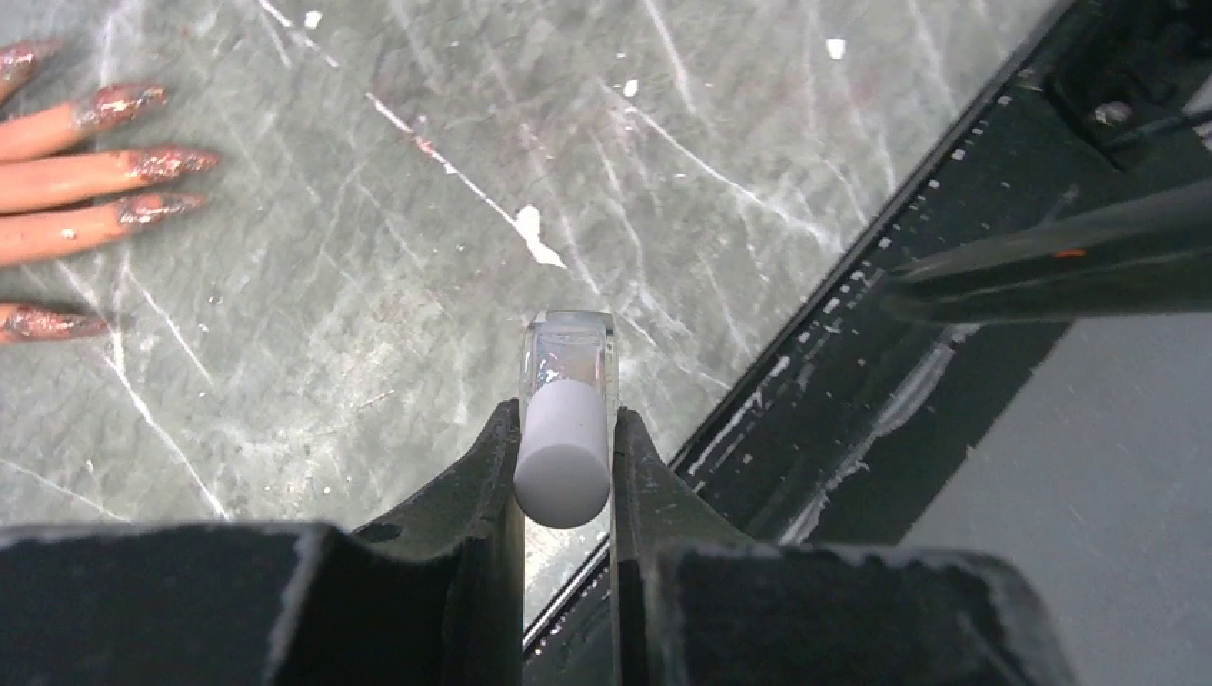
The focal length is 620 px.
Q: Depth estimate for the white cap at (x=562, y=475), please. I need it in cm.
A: About 9.8 centimetres
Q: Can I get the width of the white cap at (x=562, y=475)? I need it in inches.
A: About 0.6 inches
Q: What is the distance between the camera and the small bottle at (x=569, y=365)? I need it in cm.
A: About 12.7 centimetres
